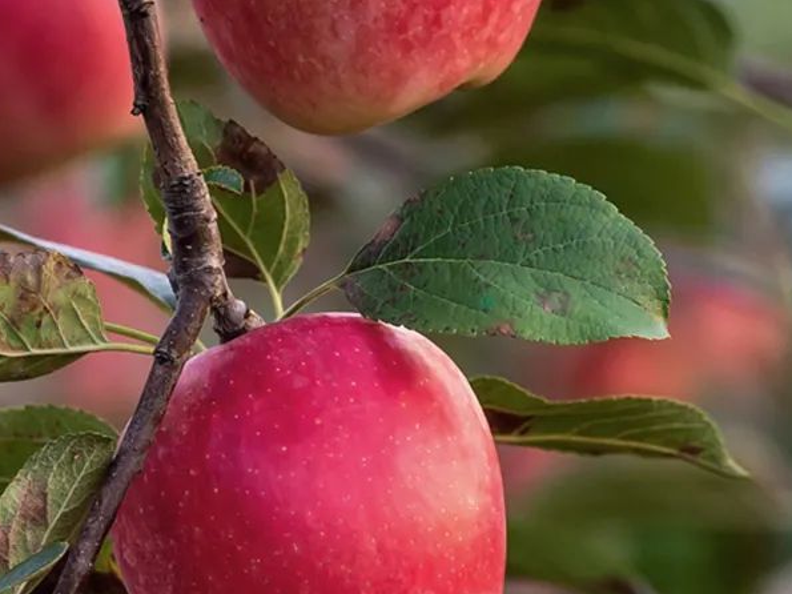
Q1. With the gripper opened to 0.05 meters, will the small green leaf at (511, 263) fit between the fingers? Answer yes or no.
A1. yes

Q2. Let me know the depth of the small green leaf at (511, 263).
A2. about 815 millimeters

